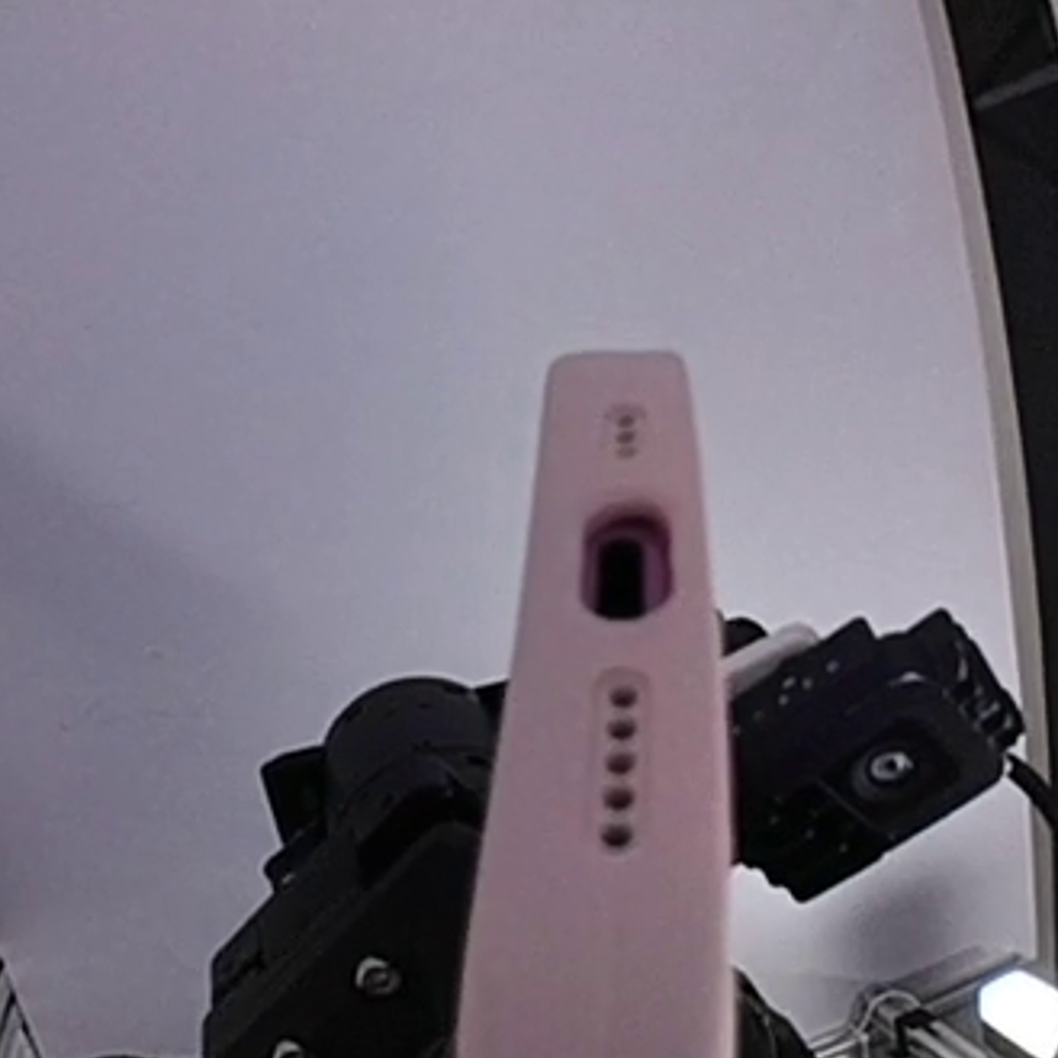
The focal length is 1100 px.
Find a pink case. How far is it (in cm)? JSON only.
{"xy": [596, 1008], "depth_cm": 5.8}
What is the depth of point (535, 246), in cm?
82.0
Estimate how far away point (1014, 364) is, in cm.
266.6
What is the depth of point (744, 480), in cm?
88.1
